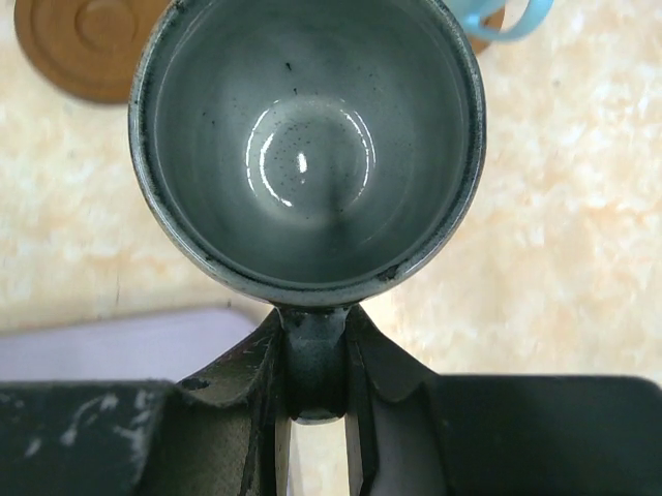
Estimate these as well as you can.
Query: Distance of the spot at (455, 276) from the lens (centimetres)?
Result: Its depth is about 28.3 centimetres.
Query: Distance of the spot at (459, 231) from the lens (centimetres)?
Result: Its depth is about 28.7 centimetres.
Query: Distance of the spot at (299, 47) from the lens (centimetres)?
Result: Its depth is about 11.5 centimetres.
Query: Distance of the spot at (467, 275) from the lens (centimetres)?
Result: Its depth is about 28.4 centimetres.
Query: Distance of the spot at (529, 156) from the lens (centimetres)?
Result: Its depth is about 29.8 centimetres.
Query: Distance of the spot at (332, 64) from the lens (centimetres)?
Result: Its depth is about 11.8 centimetres.
